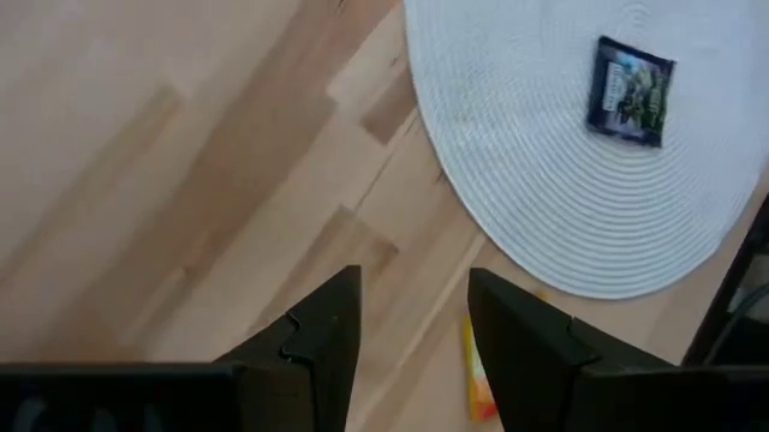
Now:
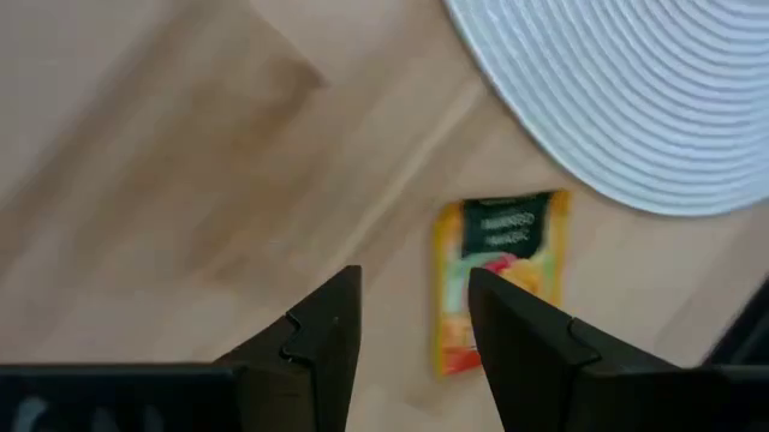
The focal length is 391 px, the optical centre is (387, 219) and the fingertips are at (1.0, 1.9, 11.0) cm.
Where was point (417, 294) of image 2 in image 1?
[456, 367]
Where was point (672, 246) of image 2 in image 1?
[619, 320]
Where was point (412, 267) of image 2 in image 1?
[451, 350]
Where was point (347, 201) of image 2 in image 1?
[413, 316]
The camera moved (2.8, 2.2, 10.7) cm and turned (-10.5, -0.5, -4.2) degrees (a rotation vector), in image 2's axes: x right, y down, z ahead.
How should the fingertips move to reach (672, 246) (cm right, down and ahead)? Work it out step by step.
In image 1: (619, 320)
Lens distortion: small
With the camera's turn undone = (619, 320) rotated by (10.5, 0.5, 4.2) degrees = (611, 263)
Parallax in x = 611 - 672 = -61 px
Pixels from centre = 611 - 387 = 224 px
Depth = (focal length × move right - pixels from centre × move ahead) / parallax = (391 × 2.8 - 224 × 10.7) / (-61) = (1094.8 - 2396.8) / (-61) = -1302 / (-61) = 21.3 cm
Right of the camera ≈ 15.8 cm
Down from the camera ≈ 1.5 cm
From the fingertips = (right, down, depth) - fingertips = (15.8, 1.5, 21.3) - (1.0, 1.9, 11.0) = (14.8, -0.4, 10.3) cm
Between the fingers? no
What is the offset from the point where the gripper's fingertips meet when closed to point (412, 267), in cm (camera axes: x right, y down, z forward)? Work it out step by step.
In image 1: (451, 350)
Lens distortion: small
With the camera's turn undone = (451, 350) rotated by (10.5, 0.5, 4.2) degrees = (445, 278)
Parallax in x = 445 - 412 = 33 px
Pixels from centre = 445 - 387 = 58 px
Depth = (focal length × move right - pixels from centre × move ahead) / parallax = (391 × 2.8 - 58 × 10.7) / 33 = (1094.8 - 620.6) / 33 = 474.2 / 33 = 14.4 cm
Right of the camera = (x - centre x) × depth / focal length = (412 - 387) × 14.4 / 391 = 0.9 cm
Down from the camera = (y - centre y) × depth / focal length = (267 - 219) × 14.4 / 391 = 1.8 cm
From the fingertips = (right, down, depth) - fingertips = (0.9, 1.8, 14.4) - (1.0, 1.9, 11.0) = (-0.1, -0.1, 3.4) cm
Between the fingers? no
